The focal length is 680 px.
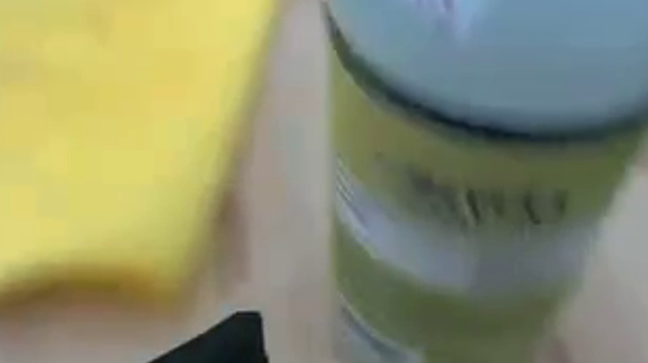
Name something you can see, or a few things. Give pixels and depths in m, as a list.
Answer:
- white-headed spray bottle [498,124]: 0.106 m

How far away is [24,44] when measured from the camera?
0.854 feet

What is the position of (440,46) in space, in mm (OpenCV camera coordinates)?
(18, -21, 104)

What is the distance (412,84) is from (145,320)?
13.7 cm

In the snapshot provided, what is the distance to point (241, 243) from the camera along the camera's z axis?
232 millimetres

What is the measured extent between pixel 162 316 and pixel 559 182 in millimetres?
140

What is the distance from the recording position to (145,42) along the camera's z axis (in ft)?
0.89

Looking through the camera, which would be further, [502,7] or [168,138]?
[168,138]

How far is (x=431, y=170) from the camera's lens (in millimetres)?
119

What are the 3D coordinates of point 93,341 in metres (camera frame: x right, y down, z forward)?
(-0.068, 0.048, 0.208)

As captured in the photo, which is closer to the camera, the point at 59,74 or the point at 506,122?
the point at 506,122

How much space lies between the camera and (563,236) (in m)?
0.13

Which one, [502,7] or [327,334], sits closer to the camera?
[502,7]

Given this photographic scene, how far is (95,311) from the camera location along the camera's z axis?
0.704 feet

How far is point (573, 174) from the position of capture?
0.377ft

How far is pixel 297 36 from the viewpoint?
0.30 meters

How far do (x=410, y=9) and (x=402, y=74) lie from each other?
10 mm

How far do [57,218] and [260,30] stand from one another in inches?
4.84
